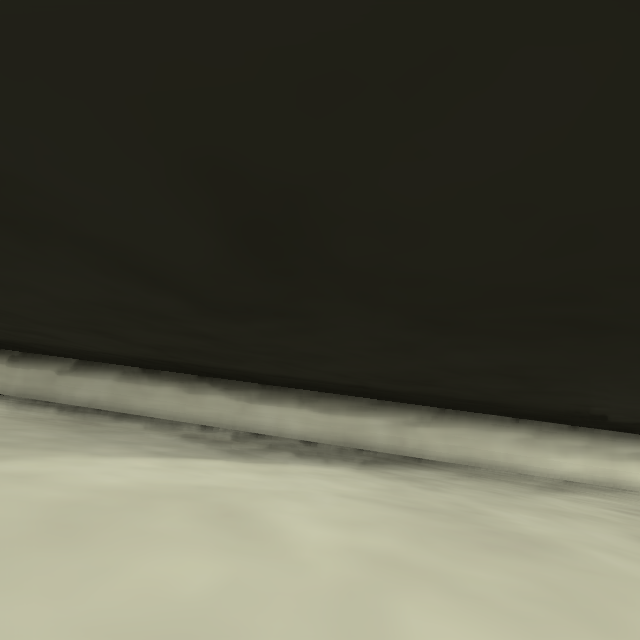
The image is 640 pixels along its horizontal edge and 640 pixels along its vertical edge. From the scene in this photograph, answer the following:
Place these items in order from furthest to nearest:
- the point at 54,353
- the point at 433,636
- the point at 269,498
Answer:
the point at 54,353 → the point at 269,498 → the point at 433,636

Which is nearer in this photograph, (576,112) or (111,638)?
(111,638)

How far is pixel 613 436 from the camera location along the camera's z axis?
3.398ft

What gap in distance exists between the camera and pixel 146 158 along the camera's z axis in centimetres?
15.8

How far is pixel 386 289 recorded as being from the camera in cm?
26.2

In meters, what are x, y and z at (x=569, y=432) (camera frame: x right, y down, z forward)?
(0.712, 0.321, 1.049)

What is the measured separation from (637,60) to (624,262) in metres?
0.122

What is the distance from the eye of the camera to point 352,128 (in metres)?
0.126

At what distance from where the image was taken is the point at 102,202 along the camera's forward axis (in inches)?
7.84

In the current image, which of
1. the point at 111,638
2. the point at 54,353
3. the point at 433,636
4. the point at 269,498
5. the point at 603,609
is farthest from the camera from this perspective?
the point at 54,353

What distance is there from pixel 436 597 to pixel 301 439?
102.5 centimetres

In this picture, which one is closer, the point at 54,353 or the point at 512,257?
the point at 512,257

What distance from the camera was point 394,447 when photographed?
1082 mm

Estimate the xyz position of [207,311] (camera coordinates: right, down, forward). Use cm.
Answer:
(-12.0, -0.9, 39.2)

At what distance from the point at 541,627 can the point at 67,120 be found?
24.4 centimetres

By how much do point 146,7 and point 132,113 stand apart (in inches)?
1.72

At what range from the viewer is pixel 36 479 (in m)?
0.208

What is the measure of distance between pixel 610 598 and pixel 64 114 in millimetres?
290

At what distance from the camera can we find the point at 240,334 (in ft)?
1.582

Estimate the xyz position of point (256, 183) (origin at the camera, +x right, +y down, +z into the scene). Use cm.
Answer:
(-2.8, -6.1, 16.4)

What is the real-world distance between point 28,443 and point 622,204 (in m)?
0.446

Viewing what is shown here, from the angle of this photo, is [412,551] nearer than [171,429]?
Yes

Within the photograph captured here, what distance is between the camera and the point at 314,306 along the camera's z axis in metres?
0.323
